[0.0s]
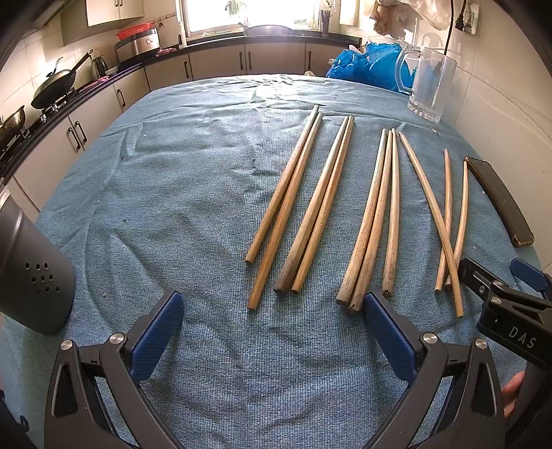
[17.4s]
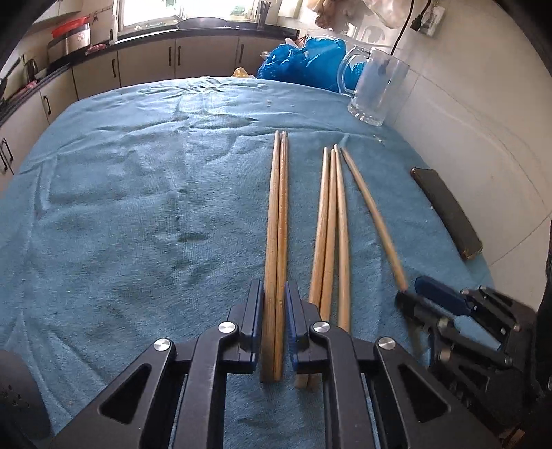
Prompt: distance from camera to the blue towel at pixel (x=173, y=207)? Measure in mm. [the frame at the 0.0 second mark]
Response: 153 millimetres

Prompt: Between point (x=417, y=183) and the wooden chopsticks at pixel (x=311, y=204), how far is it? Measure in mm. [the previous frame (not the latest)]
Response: 124 millimetres

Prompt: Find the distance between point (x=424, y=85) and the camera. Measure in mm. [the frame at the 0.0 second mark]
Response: 261 millimetres

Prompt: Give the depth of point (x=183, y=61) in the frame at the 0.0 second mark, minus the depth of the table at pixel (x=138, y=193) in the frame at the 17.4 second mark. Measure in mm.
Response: 808 millimetres

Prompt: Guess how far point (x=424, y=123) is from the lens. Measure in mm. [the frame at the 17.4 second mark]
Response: 382 millimetres

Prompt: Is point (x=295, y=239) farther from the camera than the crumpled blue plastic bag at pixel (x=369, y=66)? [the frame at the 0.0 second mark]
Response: nope

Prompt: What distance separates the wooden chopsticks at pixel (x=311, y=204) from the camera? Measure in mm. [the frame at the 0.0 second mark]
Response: 150 millimetres

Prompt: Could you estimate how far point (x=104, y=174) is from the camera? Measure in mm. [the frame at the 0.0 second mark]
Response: 186 millimetres

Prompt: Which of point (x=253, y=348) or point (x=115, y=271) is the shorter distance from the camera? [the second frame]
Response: point (x=253, y=348)

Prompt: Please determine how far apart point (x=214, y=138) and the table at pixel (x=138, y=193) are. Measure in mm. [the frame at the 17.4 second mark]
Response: 103 millimetres

